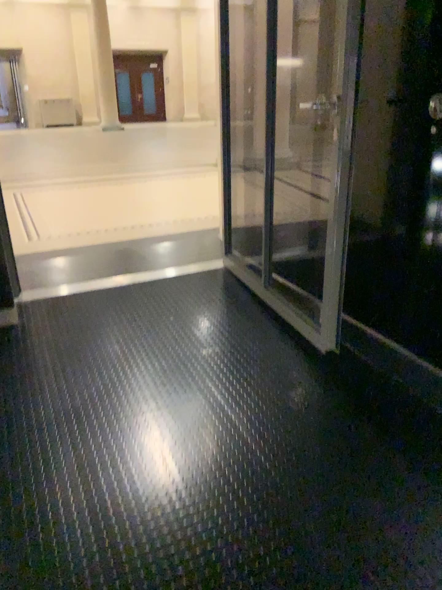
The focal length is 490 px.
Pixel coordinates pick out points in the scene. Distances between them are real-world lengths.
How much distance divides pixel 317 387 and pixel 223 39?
85.1 inches

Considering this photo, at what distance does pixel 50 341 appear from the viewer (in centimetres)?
246

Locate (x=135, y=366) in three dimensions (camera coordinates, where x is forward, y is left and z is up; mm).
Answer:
(2254, 388, -358)

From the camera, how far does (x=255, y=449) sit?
178 cm

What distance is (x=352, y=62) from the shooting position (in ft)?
5.86

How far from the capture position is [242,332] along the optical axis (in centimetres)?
255

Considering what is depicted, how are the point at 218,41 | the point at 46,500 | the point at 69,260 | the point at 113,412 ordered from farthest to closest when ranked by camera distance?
the point at 69,260
the point at 218,41
the point at 113,412
the point at 46,500

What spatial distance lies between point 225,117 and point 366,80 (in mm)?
1264

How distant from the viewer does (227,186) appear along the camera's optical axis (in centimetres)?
318

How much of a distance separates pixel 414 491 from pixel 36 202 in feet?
13.2

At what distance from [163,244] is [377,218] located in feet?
6.61

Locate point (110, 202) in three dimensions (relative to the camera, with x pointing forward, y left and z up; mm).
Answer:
(4672, 1045, 817)

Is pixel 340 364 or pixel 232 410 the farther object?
pixel 340 364

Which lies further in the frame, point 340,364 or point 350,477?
point 340,364

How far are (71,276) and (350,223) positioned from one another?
1931 mm

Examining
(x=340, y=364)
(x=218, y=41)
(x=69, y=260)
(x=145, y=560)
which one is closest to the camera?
(x=145, y=560)

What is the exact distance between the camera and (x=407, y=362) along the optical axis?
2.09 meters

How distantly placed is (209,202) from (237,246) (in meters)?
1.58

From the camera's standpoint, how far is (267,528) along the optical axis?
147cm

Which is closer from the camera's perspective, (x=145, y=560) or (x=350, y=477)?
(x=145, y=560)

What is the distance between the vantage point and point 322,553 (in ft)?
4.63

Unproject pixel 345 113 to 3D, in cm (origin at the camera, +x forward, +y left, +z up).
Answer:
(184, -47, 66)

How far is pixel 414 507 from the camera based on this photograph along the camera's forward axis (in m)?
1.53
